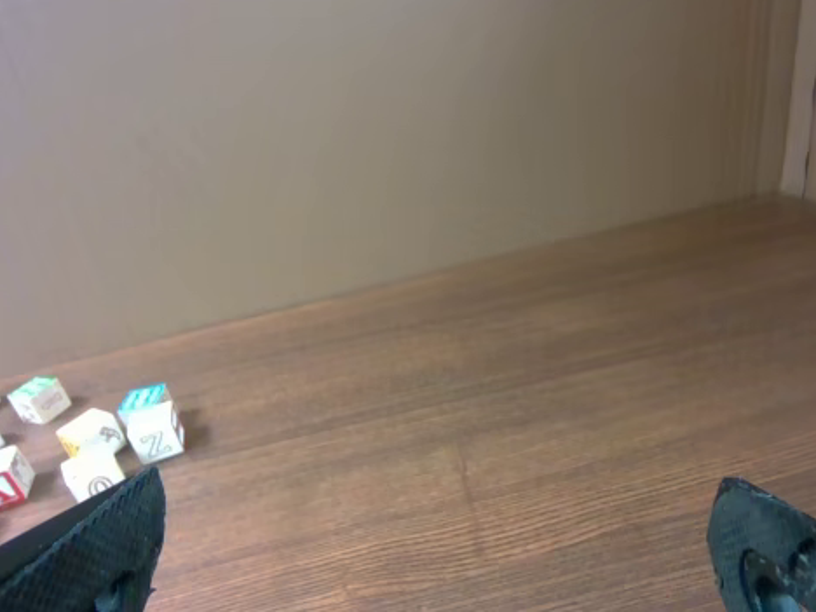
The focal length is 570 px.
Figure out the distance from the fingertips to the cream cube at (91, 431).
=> 418 millimetres
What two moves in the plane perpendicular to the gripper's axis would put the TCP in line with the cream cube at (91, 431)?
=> left: 259 millimetres, down: 194 millimetres
